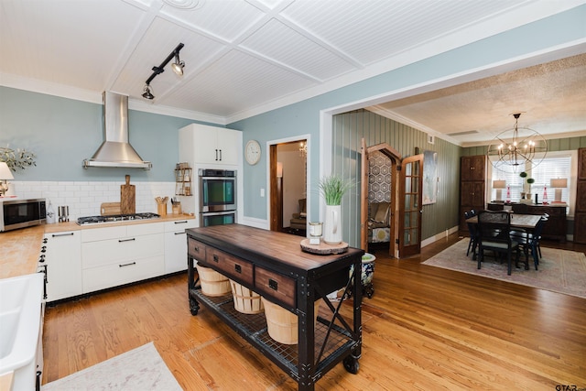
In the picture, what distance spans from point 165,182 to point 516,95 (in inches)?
224

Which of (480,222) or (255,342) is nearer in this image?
(255,342)

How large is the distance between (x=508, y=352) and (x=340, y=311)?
1.49m

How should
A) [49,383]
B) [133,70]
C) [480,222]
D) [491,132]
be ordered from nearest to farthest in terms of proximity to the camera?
[49,383]
[133,70]
[480,222]
[491,132]

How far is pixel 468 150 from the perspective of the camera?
812cm

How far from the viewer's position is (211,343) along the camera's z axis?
7.73ft

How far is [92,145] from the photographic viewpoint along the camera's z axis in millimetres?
3695

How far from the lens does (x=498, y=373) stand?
1979 mm

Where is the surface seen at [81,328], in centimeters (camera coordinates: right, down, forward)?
(-211, 132, 258)

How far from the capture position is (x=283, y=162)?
7.54m

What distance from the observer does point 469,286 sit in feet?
12.1

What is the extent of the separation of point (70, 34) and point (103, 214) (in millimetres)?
2441

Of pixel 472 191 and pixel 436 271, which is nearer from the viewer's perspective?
pixel 436 271

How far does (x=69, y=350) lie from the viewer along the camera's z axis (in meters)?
2.25

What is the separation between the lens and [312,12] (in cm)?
195

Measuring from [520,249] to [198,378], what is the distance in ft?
20.0

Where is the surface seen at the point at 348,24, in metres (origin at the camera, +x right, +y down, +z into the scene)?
(0.45, -1.39, 2.10)

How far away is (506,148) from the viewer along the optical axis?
7293mm

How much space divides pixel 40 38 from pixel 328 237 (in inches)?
119

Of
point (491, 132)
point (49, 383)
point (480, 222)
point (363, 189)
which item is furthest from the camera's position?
point (491, 132)

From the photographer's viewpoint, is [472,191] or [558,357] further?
[472,191]

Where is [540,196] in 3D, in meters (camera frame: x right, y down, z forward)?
(6.73, 0.02, 7.04)

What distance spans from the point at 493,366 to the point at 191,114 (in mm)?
5063
